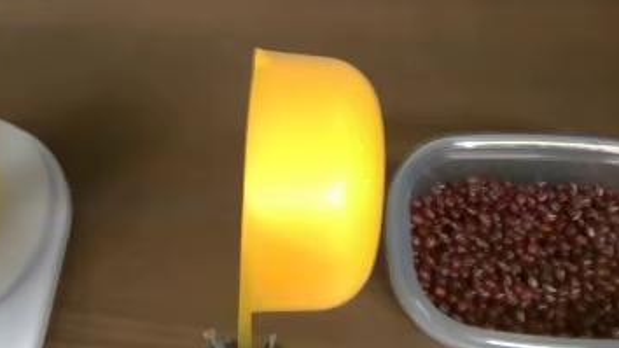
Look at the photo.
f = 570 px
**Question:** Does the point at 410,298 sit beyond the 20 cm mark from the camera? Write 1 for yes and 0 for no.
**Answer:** 1

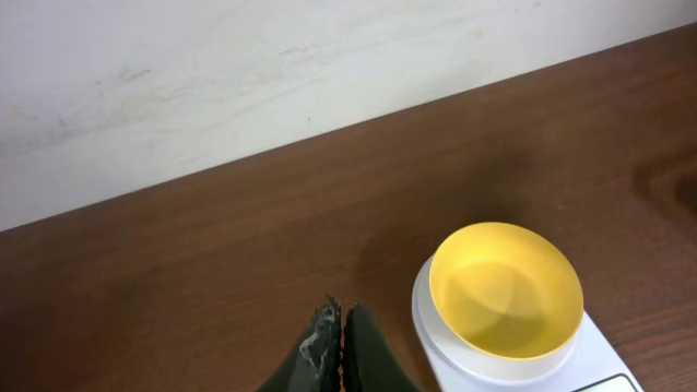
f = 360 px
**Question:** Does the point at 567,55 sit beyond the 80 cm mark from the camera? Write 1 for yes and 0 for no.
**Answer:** 0

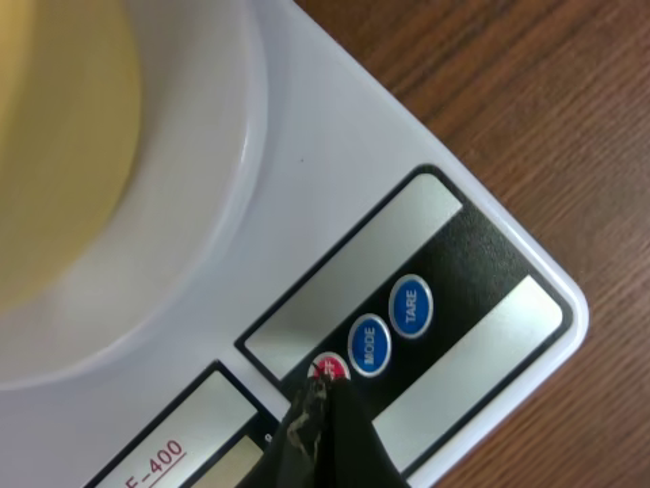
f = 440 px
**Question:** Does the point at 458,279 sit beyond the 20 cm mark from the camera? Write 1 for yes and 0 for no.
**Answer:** 0

